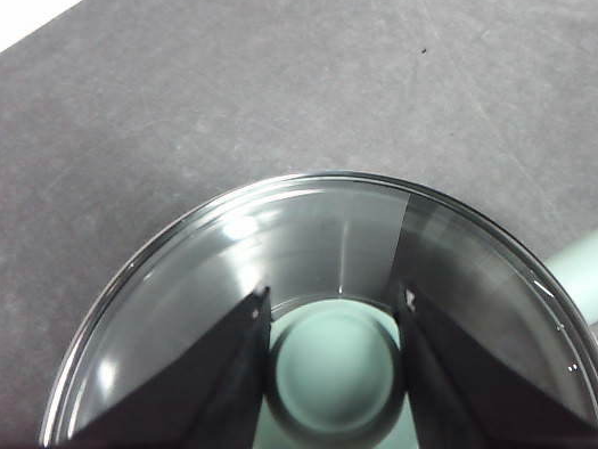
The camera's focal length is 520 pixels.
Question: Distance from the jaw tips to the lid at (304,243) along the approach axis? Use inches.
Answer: 2.6 in

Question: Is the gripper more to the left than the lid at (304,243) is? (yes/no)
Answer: no

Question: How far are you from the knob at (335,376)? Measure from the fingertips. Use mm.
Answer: 19 mm

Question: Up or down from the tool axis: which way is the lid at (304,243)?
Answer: down

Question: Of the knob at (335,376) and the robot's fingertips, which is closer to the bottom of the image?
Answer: the knob at (335,376)

